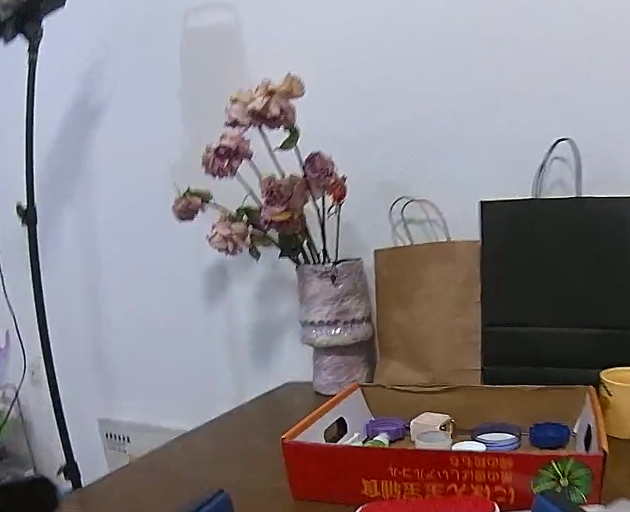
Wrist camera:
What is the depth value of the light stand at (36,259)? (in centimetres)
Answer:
It's about 101.2 cm away.
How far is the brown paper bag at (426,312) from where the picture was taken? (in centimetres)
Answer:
86.6 cm from the camera.
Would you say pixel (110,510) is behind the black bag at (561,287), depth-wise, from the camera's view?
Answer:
no
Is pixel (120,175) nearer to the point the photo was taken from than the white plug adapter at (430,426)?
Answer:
no
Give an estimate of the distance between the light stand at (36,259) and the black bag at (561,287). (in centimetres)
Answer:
About 100.9 cm apart.
